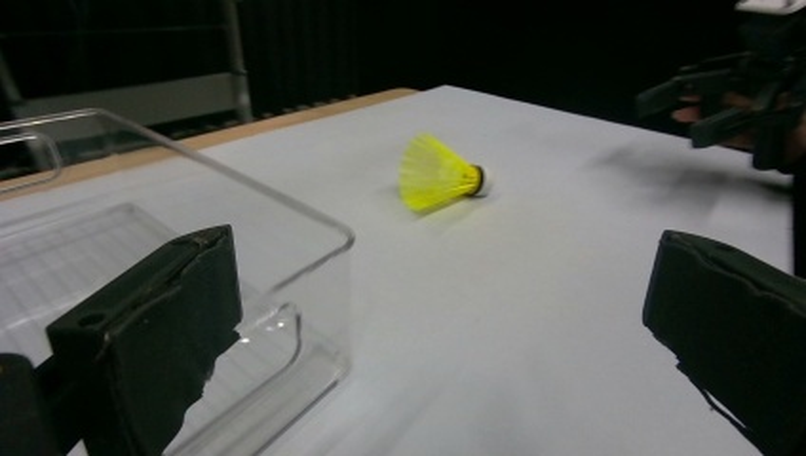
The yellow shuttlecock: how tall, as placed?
around 0.052m
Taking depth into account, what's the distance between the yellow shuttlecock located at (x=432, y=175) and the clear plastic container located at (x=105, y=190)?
around 0.272m
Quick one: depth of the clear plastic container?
around 0.340m
